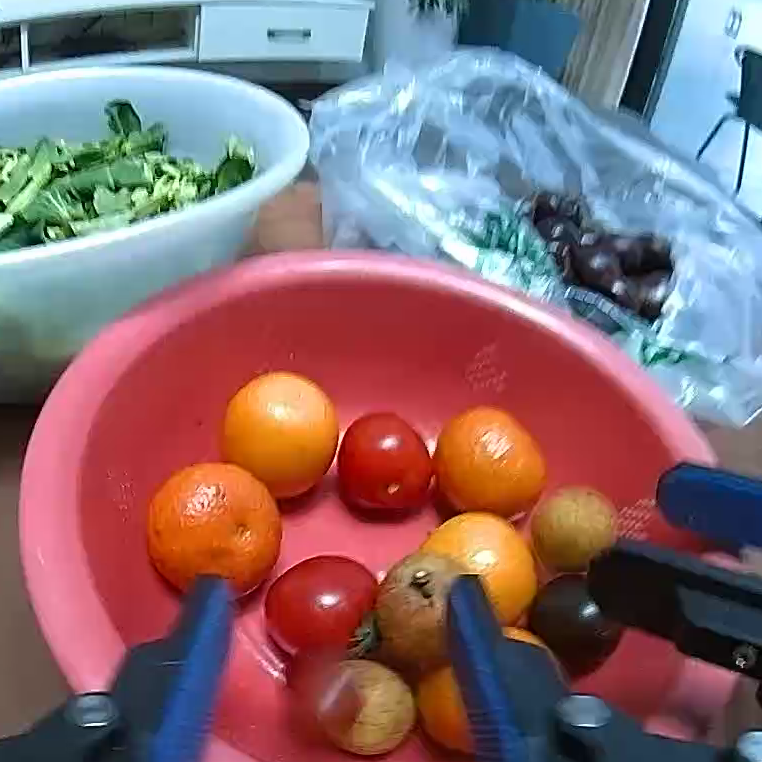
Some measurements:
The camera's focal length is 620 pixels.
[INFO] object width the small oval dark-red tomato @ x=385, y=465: 31 millimeters.
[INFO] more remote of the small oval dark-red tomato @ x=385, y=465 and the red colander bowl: The red colander bowl.
